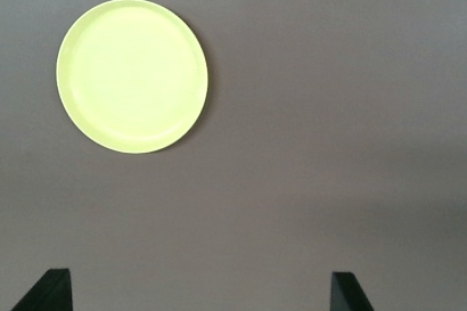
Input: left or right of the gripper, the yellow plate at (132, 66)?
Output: I'd say left.
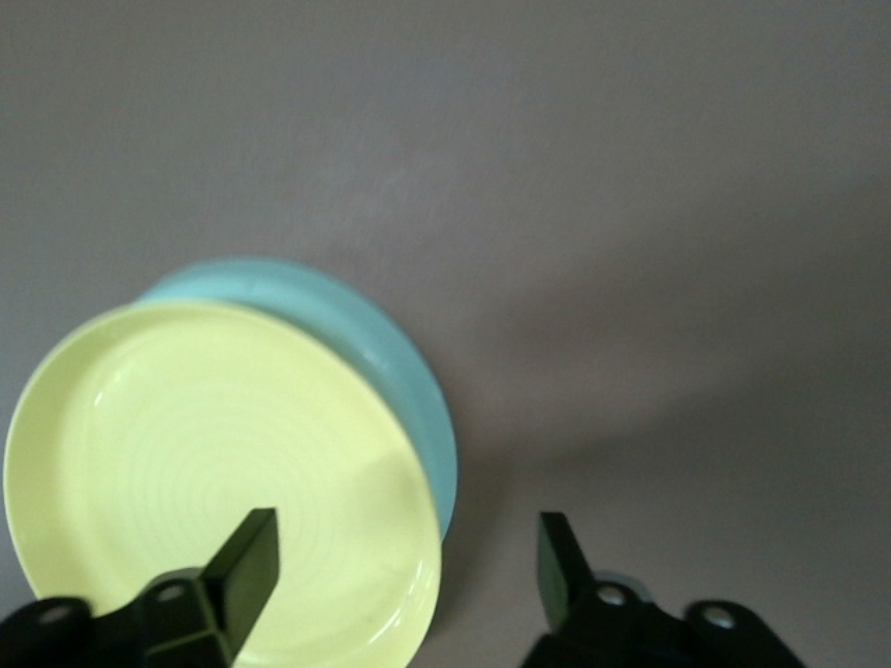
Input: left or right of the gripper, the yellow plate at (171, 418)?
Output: I'd say left.
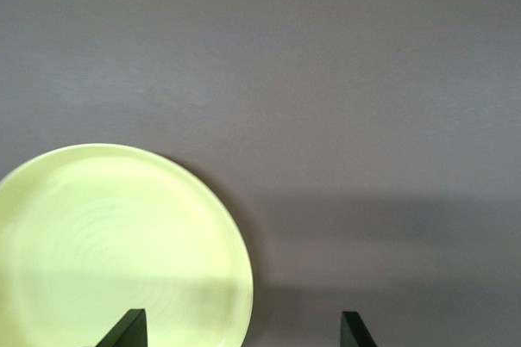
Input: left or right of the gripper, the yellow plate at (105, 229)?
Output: I'd say left.
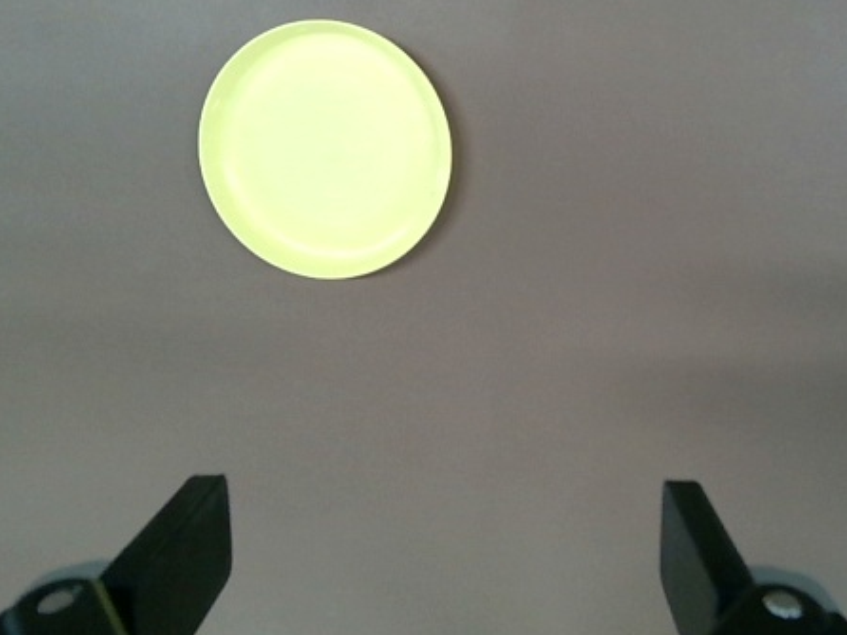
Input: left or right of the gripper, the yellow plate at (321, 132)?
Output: I'd say left.
